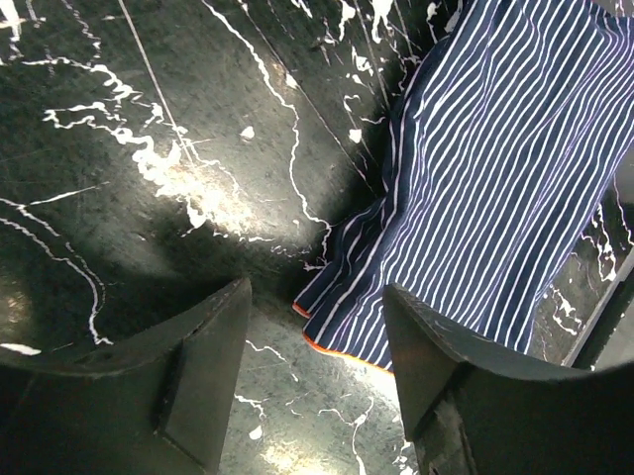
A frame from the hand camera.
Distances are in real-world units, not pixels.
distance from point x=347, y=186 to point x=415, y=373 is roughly 3.6 in
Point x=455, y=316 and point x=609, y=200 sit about 7.3 in from each other.
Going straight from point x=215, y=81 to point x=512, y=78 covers 6.0 in.
